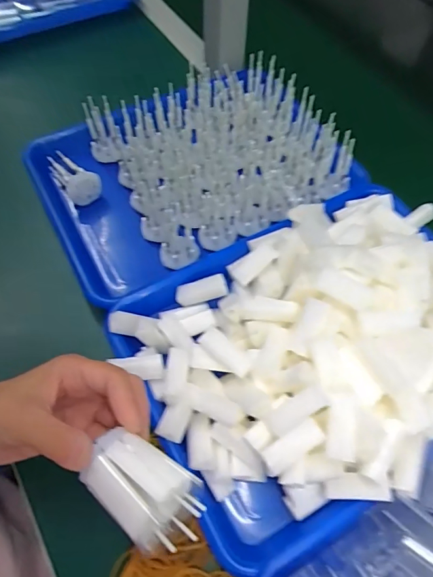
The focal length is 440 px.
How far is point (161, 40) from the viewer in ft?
2.175

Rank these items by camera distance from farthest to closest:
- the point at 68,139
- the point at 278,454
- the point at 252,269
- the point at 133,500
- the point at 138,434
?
the point at 68,139
the point at 252,269
the point at 278,454
the point at 138,434
the point at 133,500

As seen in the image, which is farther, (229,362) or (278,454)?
(229,362)

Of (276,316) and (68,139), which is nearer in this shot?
(276,316)

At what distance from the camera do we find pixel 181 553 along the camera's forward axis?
0.320m

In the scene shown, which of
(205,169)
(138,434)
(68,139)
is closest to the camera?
(138,434)

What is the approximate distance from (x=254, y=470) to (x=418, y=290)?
0.193 m

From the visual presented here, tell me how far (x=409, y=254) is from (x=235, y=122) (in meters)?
0.285

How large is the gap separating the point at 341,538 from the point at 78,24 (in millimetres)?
785

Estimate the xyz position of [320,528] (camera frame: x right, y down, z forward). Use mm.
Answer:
(76, 175, 320)

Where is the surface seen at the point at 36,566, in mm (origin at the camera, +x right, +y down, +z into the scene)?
(-162, 250, 394)

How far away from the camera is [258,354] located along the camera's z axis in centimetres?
34.9

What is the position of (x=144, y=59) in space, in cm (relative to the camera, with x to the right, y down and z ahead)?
(-10.8, -34.2, 65.4)

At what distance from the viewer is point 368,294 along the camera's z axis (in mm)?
344

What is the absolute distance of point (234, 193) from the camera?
0.479 metres

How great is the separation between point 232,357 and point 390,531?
169mm

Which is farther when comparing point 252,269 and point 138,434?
point 252,269

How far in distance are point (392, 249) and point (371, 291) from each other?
0.049m

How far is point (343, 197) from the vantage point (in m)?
0.469

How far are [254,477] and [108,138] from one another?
0.403m

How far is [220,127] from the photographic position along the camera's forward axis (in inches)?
21.31

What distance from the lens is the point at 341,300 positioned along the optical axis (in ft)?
1.122

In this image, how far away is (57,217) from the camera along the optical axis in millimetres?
468
